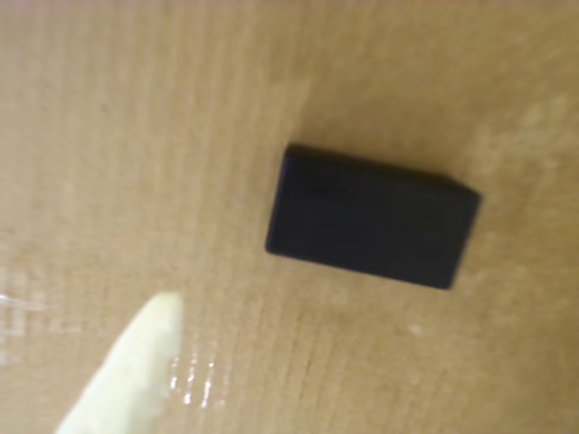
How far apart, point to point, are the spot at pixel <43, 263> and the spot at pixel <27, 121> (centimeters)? about 3.0 centimetres
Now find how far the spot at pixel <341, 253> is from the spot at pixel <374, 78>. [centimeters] about 3.5 centimetres
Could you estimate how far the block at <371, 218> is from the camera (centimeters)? about 14.4 centimetres
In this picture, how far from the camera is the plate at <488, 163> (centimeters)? can't see any plate
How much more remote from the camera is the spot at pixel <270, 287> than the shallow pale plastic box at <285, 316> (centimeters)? not in the image
